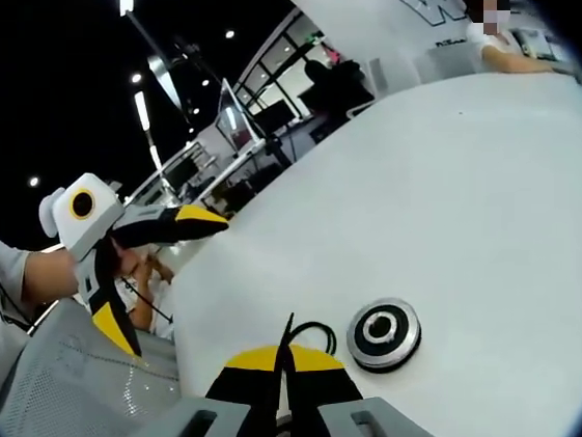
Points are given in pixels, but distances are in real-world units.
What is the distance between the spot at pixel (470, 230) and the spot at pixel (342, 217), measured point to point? Just about 5.9 inches.
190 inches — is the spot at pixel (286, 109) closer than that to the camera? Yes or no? yes
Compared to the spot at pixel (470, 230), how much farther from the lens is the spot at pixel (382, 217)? Just about 3.3 inches.
